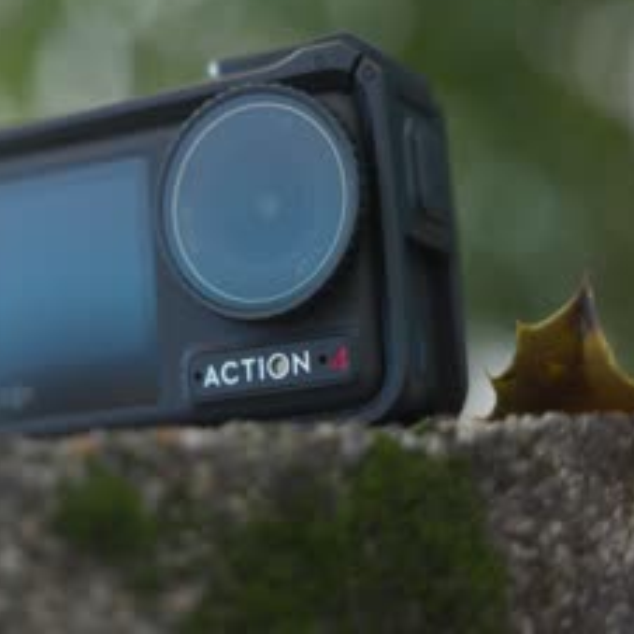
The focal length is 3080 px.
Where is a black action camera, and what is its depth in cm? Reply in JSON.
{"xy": [200, 256], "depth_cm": 41.3}
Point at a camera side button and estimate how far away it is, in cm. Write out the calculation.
Pixel: (427, 169)
Opposite edges: (416, 116), (436, 220)
Size in pixels = sqrt((436 - 416)^2 + (220 - 116)^2) = 106 px
Physical size ≈ 1.4 cm
Distance from the camera = focal length * physical size / size in pixels = 3080 * 1.4 / 106 = 40.7 cm
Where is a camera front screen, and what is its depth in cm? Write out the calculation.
Pixel: (57, 290)
Opposite edges: (51, 416), (65, 166)
Size in pixels = sqrt((65 - 51)^2 + (416 - 166)^2) = 250 px
Physical size ≈ 3.6 cm
Distance from the camera = focal length * physical size / size in pixels = 3080 * 3.6 / 250 = 44.4 cm
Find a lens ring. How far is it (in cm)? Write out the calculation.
Pixel: (259, 200)
Opposite edges: (242, 318), (279, 88)
Size in pixels = sqrt((279 - 242)^2 + (318 - 88)^2) = 233 px
Physical size ≈ 3.1 cm
Distance from the camera = focal length * physical size / size in pixels = 3080 * 3.1 / 233 = 41.0 cm
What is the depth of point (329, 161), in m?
0.41
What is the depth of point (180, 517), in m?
0.31
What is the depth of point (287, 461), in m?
0.32
